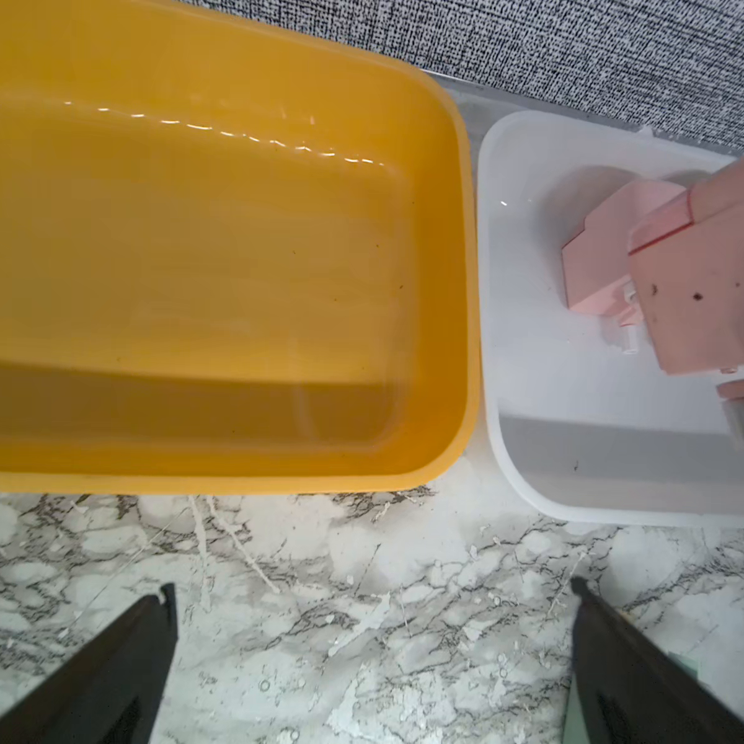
> If this photo were rotated 180 degrees, which side would the white box located at <546, 398> be on, left or right?
left
> Of left or right, which half of the picture lacks the part of the white box located at <546, 398>?
left
